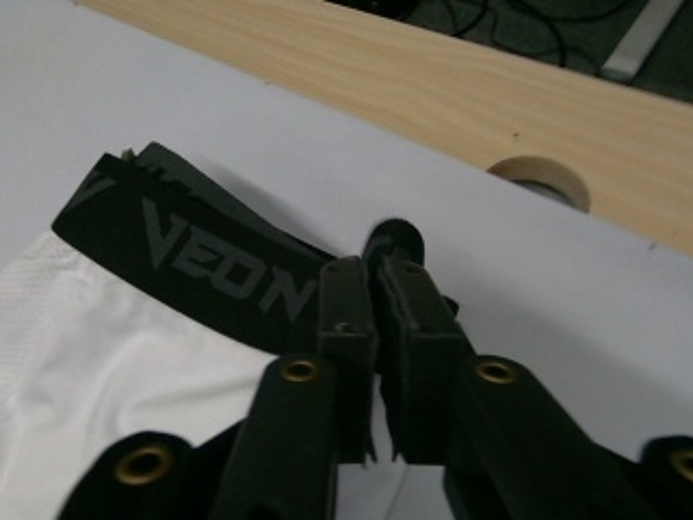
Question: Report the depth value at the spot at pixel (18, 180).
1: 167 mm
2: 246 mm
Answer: 2: 246 mm

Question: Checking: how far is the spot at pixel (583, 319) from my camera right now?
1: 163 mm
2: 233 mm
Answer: 1: 163 mm

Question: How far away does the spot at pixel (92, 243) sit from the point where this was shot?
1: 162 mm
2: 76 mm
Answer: 1: 162 mm

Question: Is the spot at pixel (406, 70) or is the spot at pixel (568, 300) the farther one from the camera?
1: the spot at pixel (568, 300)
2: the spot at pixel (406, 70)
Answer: 2: the spot at pixel (406, 70)

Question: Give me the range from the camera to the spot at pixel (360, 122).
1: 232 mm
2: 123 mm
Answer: 1: 232 mm

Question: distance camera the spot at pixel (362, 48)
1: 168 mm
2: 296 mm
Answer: 2: 296 mm

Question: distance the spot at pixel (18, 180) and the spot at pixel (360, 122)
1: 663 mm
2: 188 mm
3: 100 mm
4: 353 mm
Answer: 2: 188 mm

